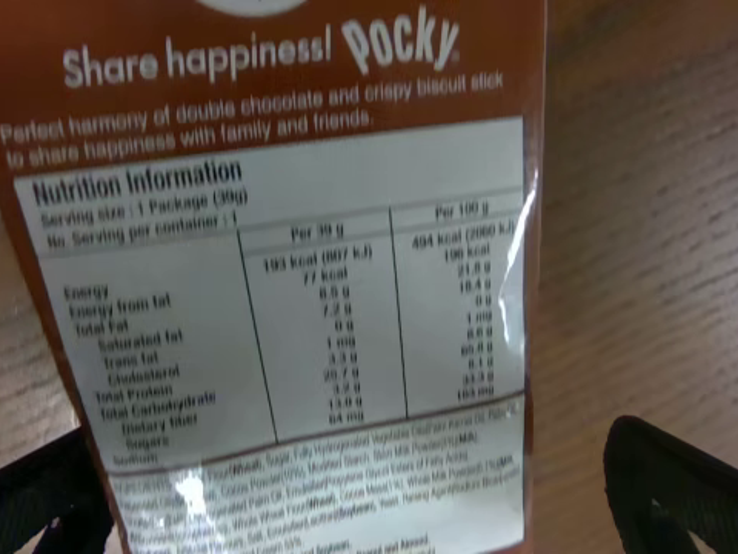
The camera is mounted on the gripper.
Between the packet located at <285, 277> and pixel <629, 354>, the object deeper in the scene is pixel <629, 354>.
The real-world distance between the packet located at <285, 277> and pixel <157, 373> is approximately 0.9in.
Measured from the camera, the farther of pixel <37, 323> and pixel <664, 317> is pixel <664, 317>.
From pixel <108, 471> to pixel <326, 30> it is 2.8in.
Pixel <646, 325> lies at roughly 4.4in from the camera.
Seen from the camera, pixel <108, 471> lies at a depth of 2.9in.
